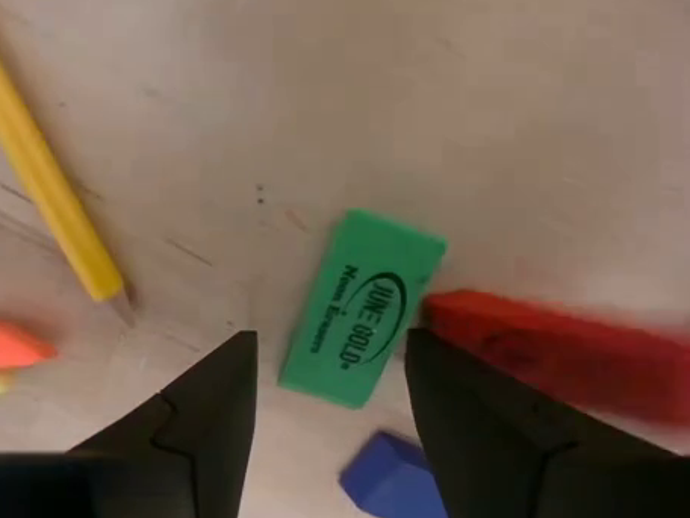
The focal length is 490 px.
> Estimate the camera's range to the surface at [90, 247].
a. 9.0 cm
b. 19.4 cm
a
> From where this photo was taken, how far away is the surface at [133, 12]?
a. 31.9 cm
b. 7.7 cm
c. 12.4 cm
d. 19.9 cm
b
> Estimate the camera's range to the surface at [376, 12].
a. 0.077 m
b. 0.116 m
a
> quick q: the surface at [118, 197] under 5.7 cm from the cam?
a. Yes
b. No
b
